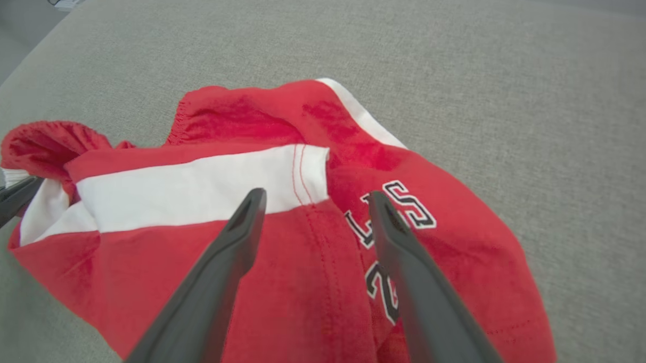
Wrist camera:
Operator: I'd like the distance from the camera to the spot at (270, 339).
Robot: 0.103 m.
Operator: Please give distance of the spot at (492, 38) from the spot at (200, 151).
Robot: 0.231 m.
Operator: Does the spot at (597, 294) sit beyond the 0.2 m mark from the camera? (yes/no)
Robot: No.
Operator: What's the camera depth reading for the spot at (200, 151)?
Robot: 0.143 m.
